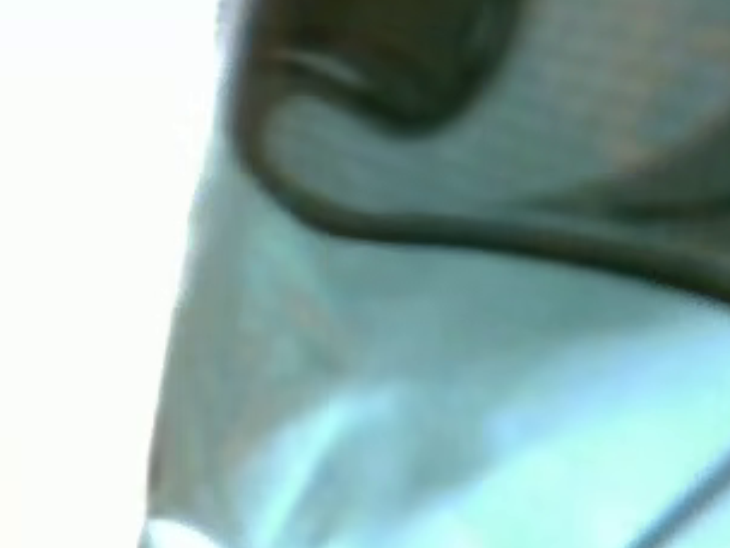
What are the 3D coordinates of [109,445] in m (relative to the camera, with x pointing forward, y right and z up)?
(0.613, -0.206, -0.138)

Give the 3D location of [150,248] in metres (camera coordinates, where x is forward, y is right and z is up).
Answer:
(0.509, -0.142, 0.017)

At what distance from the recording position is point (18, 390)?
58.8 cm

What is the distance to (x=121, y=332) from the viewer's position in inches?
21.61

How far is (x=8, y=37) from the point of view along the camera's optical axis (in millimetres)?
438

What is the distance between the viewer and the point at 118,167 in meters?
0.477

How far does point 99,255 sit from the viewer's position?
51.5 cm

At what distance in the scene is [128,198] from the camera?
489 millimetres

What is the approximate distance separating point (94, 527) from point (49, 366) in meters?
0.182

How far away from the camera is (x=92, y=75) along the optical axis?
1.465 feet

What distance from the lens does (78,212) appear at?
1.631 ft

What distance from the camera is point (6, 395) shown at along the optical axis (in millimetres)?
592

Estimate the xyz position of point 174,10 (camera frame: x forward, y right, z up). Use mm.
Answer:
(423, -105, 143)
